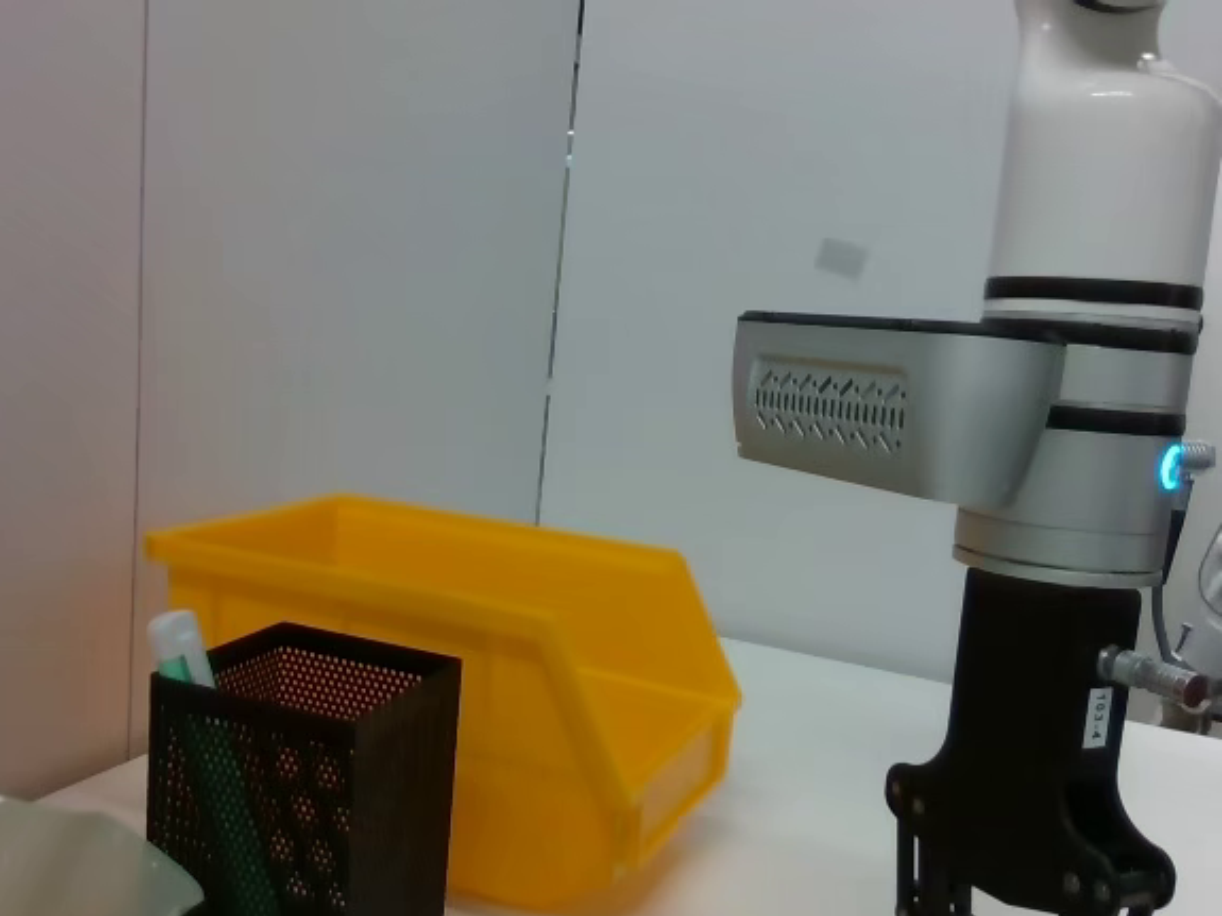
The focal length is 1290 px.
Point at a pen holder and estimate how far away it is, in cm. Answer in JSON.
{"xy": [298, 840], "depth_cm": 38.0}
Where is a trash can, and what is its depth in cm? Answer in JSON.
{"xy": [481, 681], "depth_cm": 46.9}
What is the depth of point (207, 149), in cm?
59.5
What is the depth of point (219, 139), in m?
0.601
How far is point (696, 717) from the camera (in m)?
0.556
